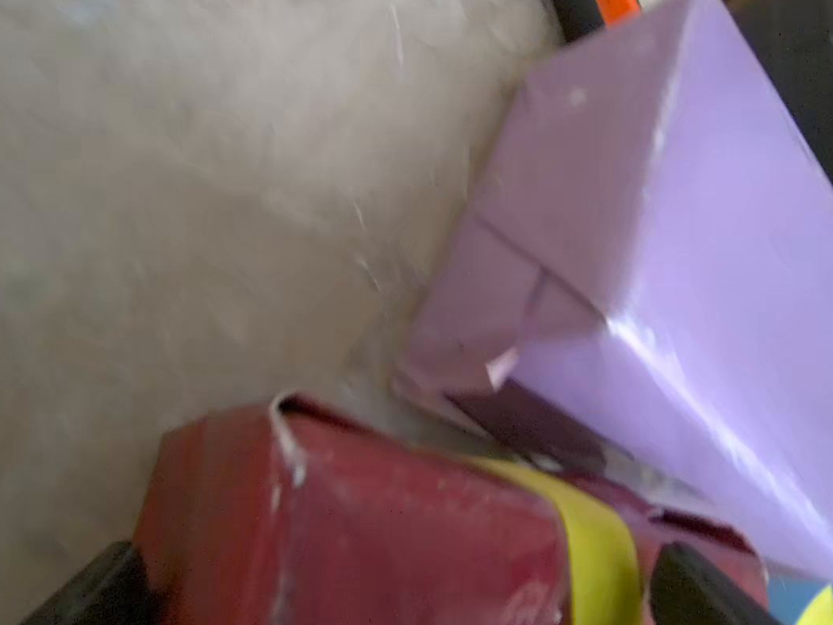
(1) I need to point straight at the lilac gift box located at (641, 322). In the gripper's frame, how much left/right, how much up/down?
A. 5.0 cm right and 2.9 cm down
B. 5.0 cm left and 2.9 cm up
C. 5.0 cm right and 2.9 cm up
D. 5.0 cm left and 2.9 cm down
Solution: C. 5.0 cm right and 2.9 cm up
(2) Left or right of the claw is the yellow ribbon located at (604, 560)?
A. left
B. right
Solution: B. right
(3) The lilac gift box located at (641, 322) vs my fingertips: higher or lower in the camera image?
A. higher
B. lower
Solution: A. higher
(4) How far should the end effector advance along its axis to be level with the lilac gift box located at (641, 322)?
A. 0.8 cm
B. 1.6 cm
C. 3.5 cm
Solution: C. 3.5 cm
